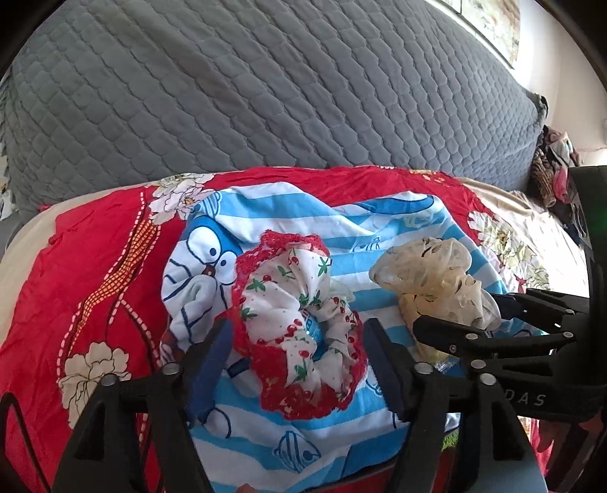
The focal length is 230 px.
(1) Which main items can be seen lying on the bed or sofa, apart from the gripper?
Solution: Red floral cloth, striped cloth, scrunchie, crumpled plastic bag
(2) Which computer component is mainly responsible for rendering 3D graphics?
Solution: The graphics card (GPU)
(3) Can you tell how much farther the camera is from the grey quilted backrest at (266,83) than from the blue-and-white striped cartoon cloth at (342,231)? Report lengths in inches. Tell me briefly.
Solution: About 4.2 in further away.
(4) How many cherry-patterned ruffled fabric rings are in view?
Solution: One
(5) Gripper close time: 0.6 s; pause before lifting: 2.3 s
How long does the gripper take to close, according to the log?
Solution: The gripper takes 0.6 s to close.
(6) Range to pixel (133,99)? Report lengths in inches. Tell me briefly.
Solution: About 10.1 in from the camera.
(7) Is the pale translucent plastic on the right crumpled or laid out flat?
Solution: Crumpled
